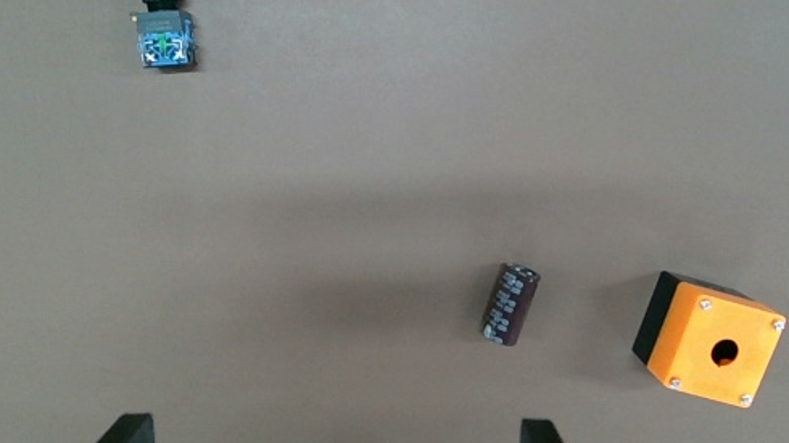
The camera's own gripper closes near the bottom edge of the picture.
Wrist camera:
[request] Looking at this frame, how far are the fingertips from the orange box seen at (707,340)?
[reply] approx. 15.5 inches
